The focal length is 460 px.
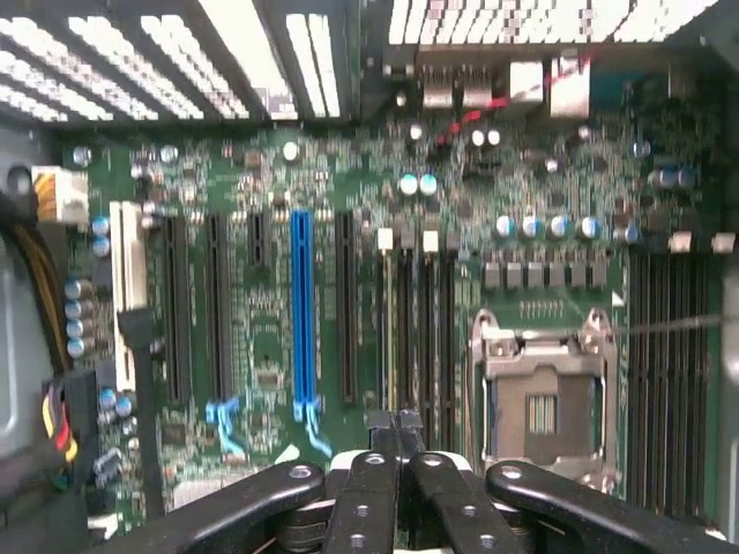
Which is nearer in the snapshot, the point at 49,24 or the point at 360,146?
the point at 49,24

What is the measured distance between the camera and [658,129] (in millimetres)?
223

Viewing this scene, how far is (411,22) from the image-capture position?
167 mm

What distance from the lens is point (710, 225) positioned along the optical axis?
0.225 m

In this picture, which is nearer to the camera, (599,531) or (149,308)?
(599,531)

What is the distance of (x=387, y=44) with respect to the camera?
183 mm

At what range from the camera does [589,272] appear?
221 mm

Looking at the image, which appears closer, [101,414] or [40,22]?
[40,22]

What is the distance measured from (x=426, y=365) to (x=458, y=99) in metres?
0.127

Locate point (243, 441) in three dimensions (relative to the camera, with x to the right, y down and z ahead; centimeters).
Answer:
(-6.2, 7.9, 22.6)

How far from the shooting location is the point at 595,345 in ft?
0.729

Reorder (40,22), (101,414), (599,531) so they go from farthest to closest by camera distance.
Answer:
(101,414) > (40,22) > (599,531)

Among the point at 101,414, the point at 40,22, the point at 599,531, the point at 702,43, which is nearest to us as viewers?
the point at 599,531

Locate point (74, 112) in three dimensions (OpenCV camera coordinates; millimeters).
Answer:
(-128, -74, 197)

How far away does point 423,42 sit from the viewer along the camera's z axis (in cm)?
18.2

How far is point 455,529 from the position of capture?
7.9cm

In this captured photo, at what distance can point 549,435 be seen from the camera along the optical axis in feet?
0.738

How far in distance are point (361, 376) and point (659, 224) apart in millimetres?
163

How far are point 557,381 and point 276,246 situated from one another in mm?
153

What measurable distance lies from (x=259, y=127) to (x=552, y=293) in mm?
165

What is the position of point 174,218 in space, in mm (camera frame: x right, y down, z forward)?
(-90, -30, 212)

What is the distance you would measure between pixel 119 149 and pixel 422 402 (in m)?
0.192

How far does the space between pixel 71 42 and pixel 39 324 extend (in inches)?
5.41
